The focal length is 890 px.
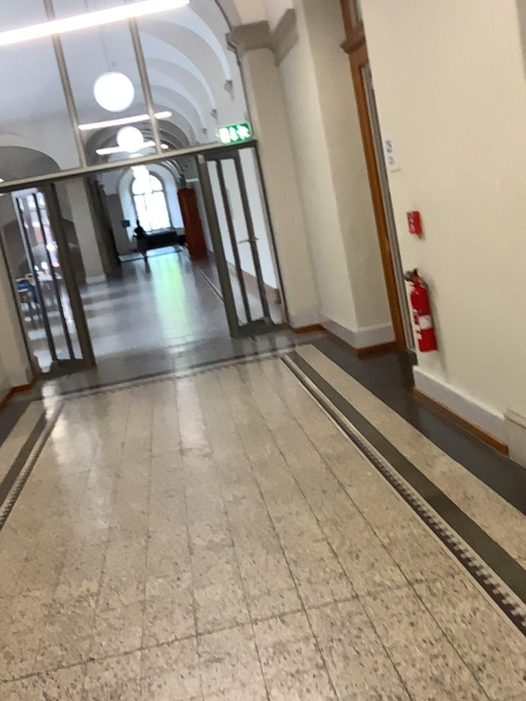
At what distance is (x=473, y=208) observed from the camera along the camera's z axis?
14.2 ft

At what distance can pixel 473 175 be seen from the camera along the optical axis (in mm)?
4236

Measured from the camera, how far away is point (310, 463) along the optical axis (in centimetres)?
498

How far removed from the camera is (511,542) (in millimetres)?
3476

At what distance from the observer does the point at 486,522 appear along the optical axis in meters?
3.72

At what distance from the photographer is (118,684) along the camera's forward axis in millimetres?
2978

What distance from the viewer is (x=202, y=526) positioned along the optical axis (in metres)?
4.31

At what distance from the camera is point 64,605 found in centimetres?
369

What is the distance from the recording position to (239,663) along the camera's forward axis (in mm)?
2962

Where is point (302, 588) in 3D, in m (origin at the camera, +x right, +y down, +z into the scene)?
(0.15, 0.92, 3.43)
